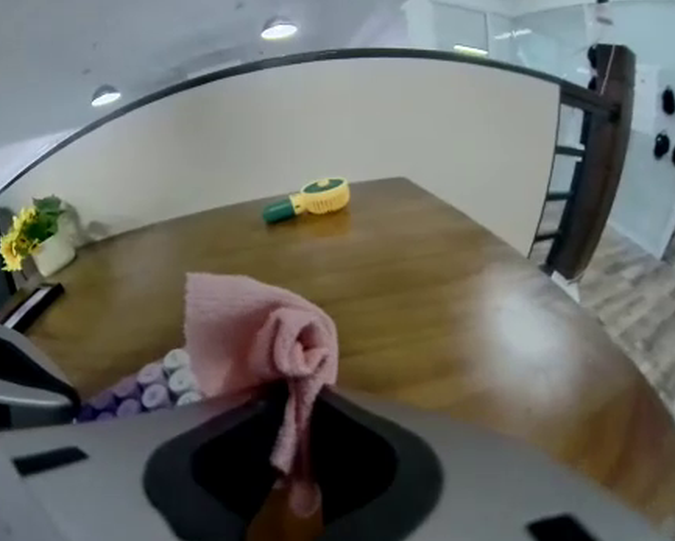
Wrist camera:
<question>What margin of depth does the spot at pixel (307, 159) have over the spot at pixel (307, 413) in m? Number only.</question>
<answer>0.372</answer>
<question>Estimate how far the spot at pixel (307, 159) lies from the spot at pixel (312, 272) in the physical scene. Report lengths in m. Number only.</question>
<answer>0.321</answer>
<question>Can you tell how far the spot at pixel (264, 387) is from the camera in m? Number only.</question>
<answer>0.097</answer>
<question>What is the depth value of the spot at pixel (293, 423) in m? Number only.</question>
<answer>0.095</answer>
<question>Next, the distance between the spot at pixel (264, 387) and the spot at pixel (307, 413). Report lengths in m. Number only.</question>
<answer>0.023</answer>
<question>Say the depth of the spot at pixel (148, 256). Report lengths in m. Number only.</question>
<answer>0.324</answer>
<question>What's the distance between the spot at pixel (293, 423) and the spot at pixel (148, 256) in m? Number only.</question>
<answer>0.390</answer>
